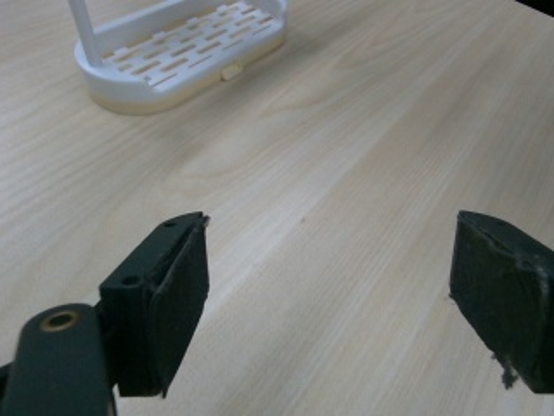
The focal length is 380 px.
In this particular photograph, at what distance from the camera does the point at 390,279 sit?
0.19 metres

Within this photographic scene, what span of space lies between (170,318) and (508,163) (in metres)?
0.26

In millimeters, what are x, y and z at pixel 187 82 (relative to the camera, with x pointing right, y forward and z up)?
(-57, 246, 81)

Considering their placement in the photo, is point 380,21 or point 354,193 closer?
point 354,193

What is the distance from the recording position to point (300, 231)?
20.2 cm

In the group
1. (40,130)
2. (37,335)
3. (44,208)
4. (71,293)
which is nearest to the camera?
(37,335)

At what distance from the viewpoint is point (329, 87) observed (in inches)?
10.94

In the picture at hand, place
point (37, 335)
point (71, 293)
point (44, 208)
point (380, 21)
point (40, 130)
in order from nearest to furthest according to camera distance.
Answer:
point (37, 335)
point (71, 293)
point (44, 208)
point (40, 130)
point (380, 21)

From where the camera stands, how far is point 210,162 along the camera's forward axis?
0.22m

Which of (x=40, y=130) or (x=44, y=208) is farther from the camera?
(x=40, y=130)

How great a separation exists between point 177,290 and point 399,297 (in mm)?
137

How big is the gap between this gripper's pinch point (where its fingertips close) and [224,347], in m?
0.08

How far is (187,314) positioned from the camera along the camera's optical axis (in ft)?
0.28

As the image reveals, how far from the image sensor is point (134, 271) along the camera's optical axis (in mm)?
72

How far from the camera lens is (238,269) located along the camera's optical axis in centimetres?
18.5

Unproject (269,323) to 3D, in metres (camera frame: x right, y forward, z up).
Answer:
(-0.003, 0.171, -0.052)

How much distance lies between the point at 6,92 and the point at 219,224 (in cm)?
16.3

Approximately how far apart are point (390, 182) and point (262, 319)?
116mm

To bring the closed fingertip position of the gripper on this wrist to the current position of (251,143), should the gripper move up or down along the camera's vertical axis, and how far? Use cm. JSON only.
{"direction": "up", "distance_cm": 4.8}

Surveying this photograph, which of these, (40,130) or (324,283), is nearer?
(324,283)

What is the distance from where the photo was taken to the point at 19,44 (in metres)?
0.27

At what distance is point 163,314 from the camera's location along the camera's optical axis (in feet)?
0.24

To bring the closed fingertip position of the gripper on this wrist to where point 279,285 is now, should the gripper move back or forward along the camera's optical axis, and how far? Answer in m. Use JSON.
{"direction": "forward", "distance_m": 0.070}

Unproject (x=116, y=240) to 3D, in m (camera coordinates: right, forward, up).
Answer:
(-0.078, 0.188, -0.016)

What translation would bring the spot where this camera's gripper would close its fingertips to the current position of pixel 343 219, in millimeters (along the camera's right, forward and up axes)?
(20, 96, 1)

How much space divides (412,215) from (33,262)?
0.640ft

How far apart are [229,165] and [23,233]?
107 mm
